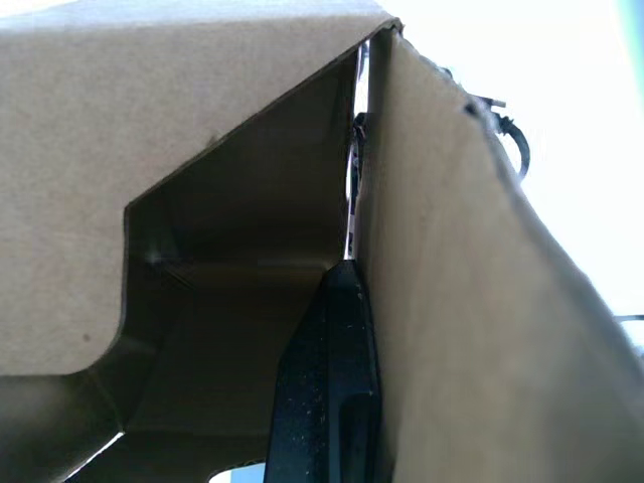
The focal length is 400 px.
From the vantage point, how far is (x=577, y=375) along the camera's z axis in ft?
0.110

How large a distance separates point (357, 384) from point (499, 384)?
26 millimetres

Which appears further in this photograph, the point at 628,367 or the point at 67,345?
the point at 67,345

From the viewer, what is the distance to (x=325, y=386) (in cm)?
5.9

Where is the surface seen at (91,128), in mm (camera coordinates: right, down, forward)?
(-30, -14, 50)

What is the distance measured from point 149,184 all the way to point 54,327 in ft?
0.079

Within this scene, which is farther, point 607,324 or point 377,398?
point 377,398

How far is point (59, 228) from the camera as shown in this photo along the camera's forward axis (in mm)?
51

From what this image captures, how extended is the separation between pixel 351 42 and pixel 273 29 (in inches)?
0.41

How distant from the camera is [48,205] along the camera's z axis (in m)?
0.051

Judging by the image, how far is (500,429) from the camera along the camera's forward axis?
0.036m

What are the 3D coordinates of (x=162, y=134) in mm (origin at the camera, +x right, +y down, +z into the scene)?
(-21, -14, 51)

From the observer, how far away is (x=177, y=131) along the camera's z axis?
2.01 inches

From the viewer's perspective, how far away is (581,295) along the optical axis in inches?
1.40

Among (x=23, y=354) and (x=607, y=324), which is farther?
(x=23, y=354)

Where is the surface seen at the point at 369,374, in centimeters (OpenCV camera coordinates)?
(0.7, 2.1, 6.0)

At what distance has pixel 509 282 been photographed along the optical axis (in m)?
0.037

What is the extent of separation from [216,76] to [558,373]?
0.050m

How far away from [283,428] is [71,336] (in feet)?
0.104

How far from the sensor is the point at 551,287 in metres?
0.036
